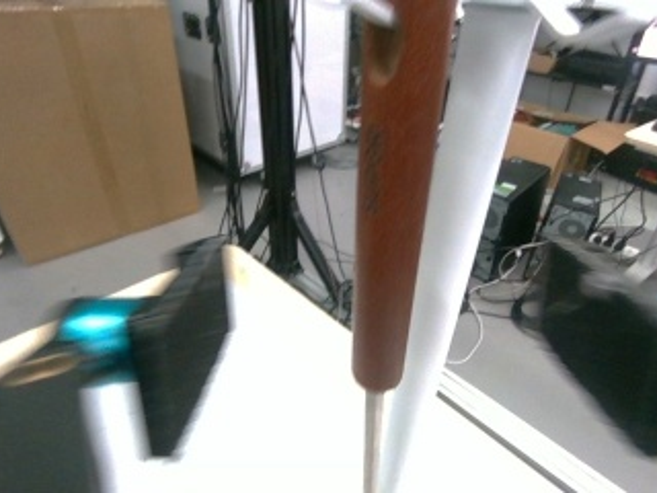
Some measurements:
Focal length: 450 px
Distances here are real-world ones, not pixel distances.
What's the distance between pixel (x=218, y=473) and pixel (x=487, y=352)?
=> Approx. 1.17 metres
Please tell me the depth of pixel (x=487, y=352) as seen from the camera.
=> Approx. 1.42 metres
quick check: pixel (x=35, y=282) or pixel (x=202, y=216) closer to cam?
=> Pixel (x=35, y=282)
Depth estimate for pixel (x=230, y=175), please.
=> Approx. 1.36 metres
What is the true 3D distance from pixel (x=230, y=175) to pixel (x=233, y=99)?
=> Approx. 0.22 metres
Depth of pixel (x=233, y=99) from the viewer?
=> Approx. 1.27 metres
